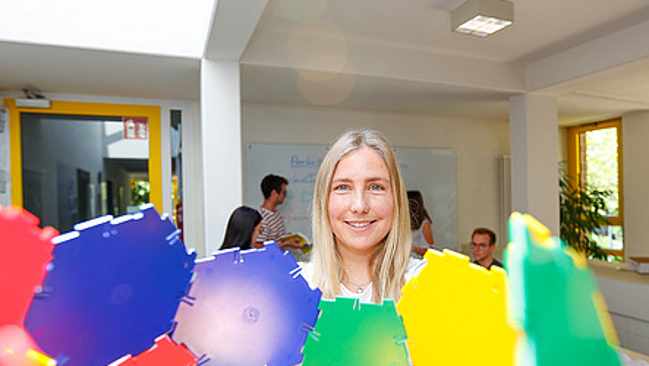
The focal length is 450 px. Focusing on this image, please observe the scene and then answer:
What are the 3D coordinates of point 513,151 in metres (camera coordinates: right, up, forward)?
(1.82, 0.30, 4.15)

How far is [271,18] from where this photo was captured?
9.83 feet

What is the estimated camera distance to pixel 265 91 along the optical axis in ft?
13.4

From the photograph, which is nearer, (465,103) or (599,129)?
(465,103)

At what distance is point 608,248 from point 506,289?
6544mm

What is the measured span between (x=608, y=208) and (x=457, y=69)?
11.3ft

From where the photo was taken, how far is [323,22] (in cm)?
311

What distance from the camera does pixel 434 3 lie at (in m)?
2.76

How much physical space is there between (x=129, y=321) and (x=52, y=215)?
13.3 ft

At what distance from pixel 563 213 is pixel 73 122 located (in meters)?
5.17

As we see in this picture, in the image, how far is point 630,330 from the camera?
11.3 feet

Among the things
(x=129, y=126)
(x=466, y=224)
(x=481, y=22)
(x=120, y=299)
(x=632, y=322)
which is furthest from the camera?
(x=466, y=224)

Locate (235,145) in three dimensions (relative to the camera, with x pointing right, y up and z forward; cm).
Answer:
(-58, 24, 301)

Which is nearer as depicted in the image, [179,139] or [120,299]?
[120,299]

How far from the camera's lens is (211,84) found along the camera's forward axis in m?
3.00

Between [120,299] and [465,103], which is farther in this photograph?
[465,103]

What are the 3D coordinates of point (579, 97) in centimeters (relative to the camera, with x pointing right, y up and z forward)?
(258, 86, 433)

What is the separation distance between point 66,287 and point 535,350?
32cm

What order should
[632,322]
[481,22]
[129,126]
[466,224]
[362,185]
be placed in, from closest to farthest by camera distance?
1. [362,185]
2. [481,22]
3. [632,322]
4. [129,126]
5. [466,224]

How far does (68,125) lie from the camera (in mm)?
3988

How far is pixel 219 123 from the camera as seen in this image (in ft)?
9.81

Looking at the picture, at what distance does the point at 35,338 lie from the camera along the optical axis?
1.04 feet

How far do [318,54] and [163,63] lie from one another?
1.08m
